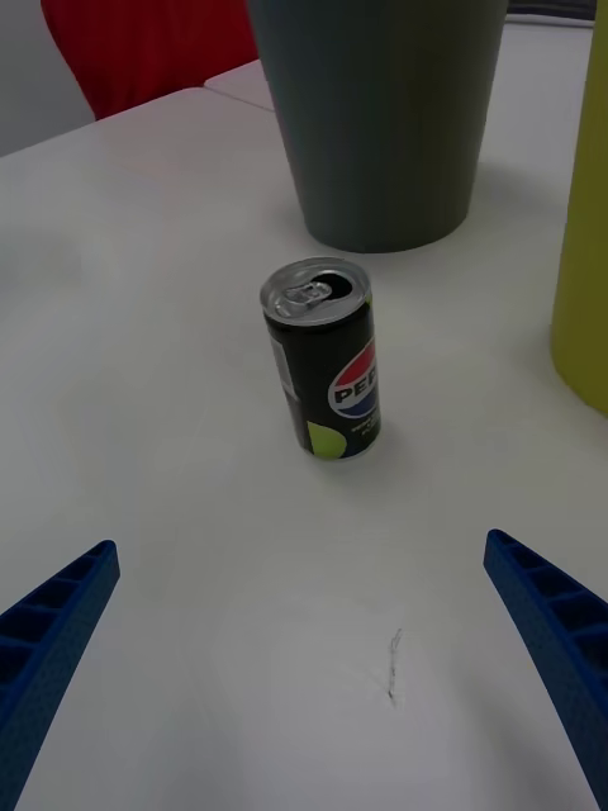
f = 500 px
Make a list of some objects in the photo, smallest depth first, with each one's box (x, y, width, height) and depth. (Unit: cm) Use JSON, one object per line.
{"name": "black pepsi can", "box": [261, 257, 119, 202], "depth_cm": 22.0}
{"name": "gray bucket", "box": [248, 0, 259, 252], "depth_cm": 33.5}
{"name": "red chair", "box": [42, 0, 215, 119], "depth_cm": 84.7}

